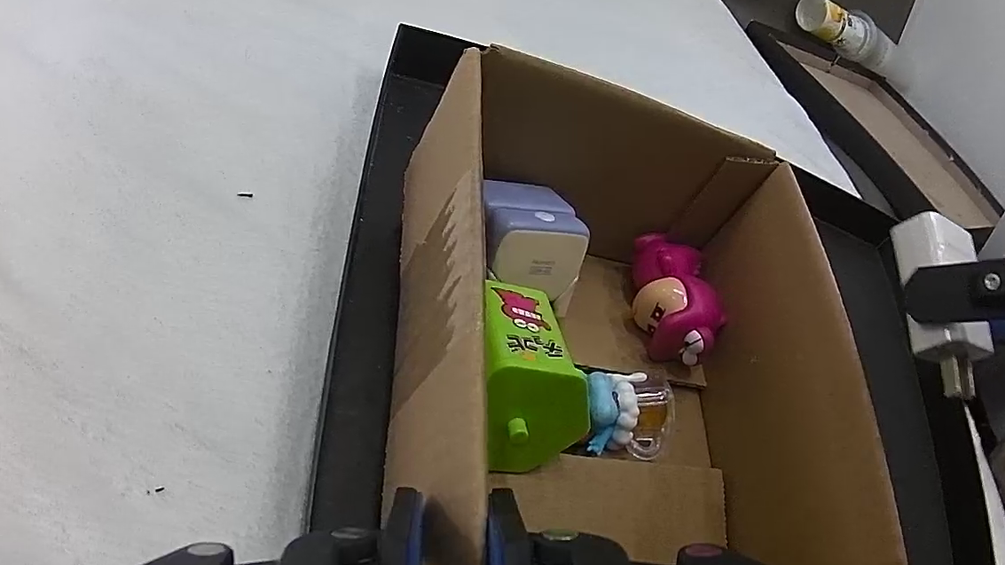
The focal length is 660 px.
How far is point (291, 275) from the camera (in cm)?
27.3
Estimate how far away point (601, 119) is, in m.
0.258
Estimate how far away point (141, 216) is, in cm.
26.3
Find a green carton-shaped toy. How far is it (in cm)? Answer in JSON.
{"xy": [526, 375], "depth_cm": 20.9}
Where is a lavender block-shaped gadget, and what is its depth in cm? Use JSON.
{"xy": [536, 243], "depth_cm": 25.4}
